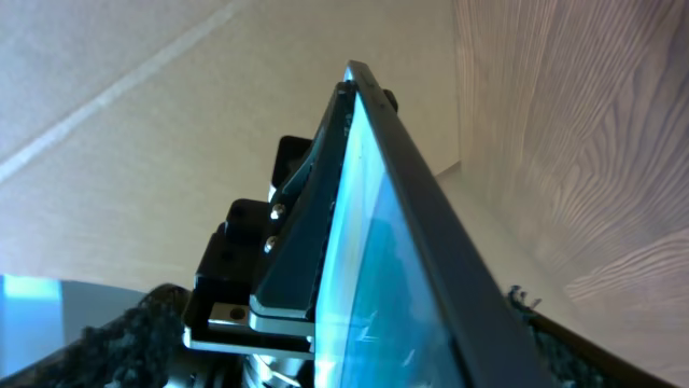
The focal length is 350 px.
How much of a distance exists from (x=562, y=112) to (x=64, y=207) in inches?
24.64

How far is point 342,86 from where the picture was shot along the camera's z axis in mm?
113

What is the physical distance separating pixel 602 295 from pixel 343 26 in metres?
0.637

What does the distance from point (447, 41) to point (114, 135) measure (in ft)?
1.596

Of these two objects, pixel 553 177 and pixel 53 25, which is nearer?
pixel 53 25

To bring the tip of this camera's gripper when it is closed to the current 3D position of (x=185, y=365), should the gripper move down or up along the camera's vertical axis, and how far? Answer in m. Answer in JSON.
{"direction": "down", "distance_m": 0.058}

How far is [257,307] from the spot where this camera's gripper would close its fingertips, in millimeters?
40

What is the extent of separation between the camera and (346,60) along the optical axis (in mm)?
482

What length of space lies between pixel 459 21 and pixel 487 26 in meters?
0.068

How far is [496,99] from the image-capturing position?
0.542 metres

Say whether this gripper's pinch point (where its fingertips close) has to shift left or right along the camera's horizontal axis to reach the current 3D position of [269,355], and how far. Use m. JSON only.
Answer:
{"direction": "left", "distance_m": 0.028}

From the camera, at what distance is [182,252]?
0.636m

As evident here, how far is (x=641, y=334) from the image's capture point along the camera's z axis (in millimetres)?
572

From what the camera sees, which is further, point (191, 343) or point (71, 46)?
point (71, 46)

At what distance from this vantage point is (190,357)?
18.6 cm

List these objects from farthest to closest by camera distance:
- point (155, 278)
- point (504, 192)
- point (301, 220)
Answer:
point (504, 192) → point (155, 278) → point (301, 220)

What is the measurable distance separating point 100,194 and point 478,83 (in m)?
0.574

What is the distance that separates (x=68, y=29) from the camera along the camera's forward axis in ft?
0.995

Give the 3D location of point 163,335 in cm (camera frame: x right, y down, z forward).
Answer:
(-4.5, 3.6, 8.7)

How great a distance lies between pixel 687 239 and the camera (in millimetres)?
356

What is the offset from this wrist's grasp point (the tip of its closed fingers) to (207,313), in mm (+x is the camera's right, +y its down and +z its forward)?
(-53, 13, 42)

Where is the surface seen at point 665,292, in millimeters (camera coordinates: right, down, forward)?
(415, 128, 443)

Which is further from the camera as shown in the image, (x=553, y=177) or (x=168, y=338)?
(x=553, y=177)

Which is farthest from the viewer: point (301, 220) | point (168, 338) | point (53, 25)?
point (53, 25)

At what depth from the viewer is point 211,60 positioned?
1.278 feet

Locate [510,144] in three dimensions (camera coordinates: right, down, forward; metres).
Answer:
(0.287, -0.080, 0.589)

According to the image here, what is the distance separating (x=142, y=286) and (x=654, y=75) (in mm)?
780
